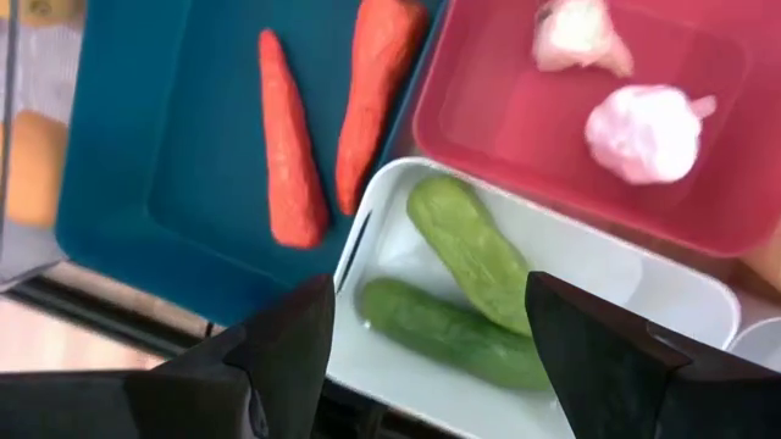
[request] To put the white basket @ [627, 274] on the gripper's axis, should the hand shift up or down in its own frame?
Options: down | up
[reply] down
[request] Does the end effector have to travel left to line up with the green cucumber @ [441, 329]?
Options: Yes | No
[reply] No
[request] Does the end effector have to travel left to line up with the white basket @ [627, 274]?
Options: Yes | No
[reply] No
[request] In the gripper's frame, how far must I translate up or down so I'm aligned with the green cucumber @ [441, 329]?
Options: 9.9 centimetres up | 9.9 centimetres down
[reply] 9.9 centimetres down
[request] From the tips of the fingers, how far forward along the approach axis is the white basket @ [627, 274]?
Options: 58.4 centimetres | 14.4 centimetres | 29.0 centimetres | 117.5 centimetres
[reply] 14.4 centimetres
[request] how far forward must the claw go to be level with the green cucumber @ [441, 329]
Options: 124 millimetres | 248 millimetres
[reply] 124 millimetres
